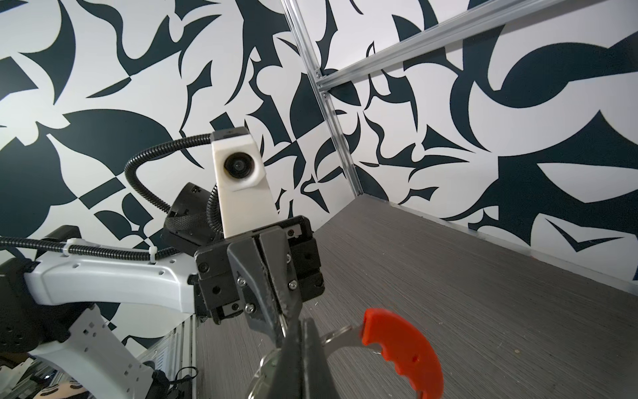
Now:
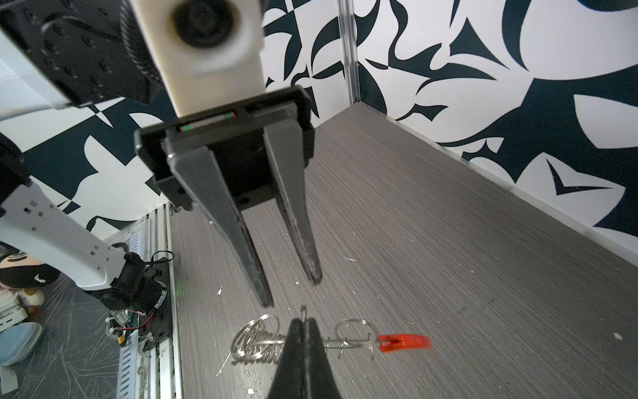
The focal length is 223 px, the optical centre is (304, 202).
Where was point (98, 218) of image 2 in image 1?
[129, 338]
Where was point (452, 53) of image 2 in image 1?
[425, 148]
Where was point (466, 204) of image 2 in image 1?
[486, 275]
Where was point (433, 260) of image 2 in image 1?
[470, 343]
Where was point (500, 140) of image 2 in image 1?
[496, 208]
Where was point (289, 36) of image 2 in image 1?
[295, 157]
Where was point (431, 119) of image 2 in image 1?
[428, 199]
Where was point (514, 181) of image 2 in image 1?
[528, 243]
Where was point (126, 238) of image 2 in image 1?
[152, 357]
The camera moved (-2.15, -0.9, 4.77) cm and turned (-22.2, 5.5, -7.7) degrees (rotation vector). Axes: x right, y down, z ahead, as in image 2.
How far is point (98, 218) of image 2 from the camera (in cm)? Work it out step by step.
Match in image 1: (129, 338)
Lens distortion: small, but non-square pixels can throw off triangulation
Depth by eye ≈ 66.9 cm
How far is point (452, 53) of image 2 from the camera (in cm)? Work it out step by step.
Match in image 1: (425, 148)
Lens distortion: small, but non-square pixels can throw off triangulation
Depth by eye ≈ 45.1 cm
